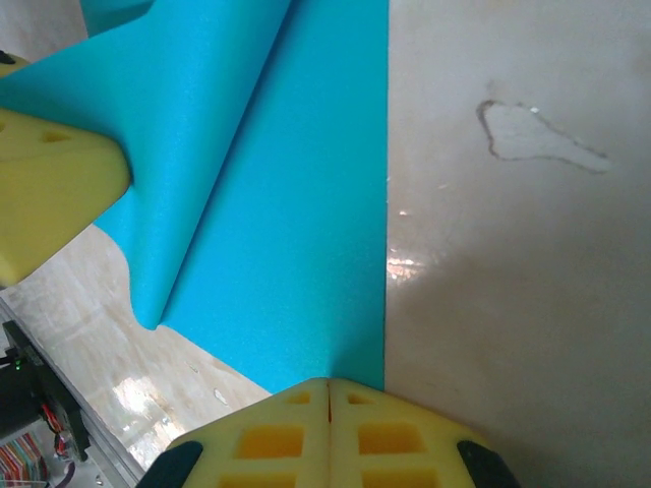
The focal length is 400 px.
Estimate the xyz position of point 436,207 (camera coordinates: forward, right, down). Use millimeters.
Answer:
(62, 17, -6)

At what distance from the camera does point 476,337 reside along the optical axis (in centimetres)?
6.5

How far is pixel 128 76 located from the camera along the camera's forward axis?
83 millimetres

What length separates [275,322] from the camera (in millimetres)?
100

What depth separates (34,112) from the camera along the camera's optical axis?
91 millimetres

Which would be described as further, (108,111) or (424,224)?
(108,111)

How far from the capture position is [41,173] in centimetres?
8.5

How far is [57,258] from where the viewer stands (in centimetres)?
22.9

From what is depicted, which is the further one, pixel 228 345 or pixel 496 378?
pixel 228 345

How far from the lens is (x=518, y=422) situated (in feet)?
0.211

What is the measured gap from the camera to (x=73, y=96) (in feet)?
0.294

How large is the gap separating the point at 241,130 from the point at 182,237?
3.4cm

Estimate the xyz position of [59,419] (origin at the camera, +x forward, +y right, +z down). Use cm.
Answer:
(36.6, -24.6, 15.8)

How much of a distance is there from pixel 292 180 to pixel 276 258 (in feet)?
0.066

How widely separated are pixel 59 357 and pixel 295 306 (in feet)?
1.065

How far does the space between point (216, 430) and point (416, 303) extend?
0.133ft

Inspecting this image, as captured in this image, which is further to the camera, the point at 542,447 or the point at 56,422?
the point at 56,422
